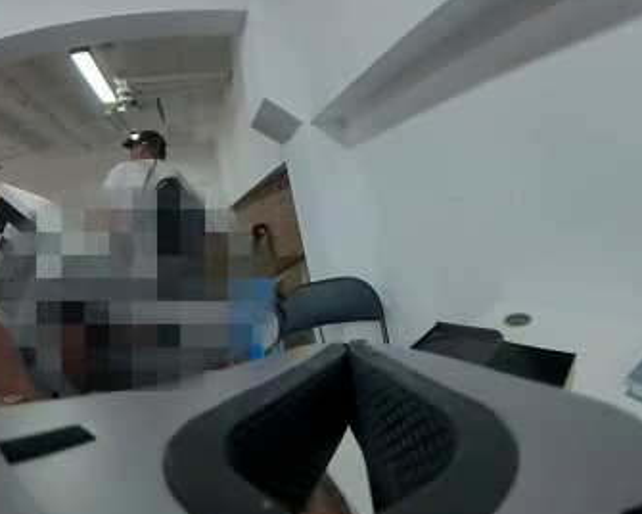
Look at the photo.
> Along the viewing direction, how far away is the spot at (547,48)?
approximately 39.0 centimetres
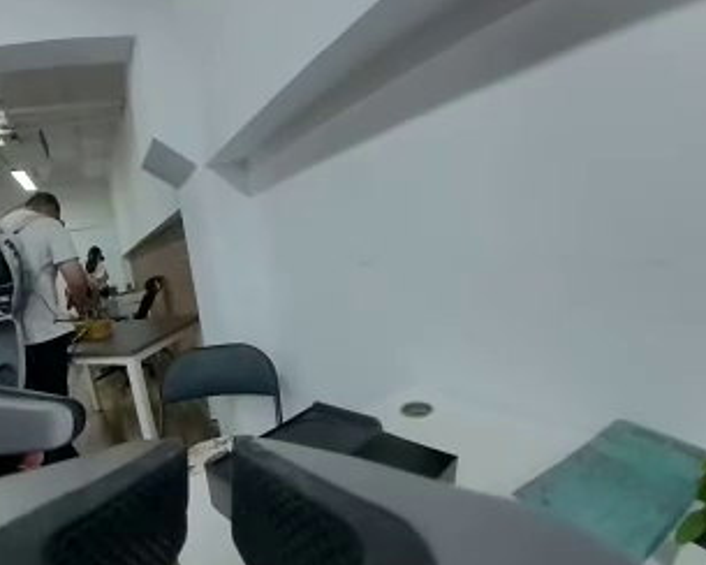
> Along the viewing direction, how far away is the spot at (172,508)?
approximately 8.8 centimetres
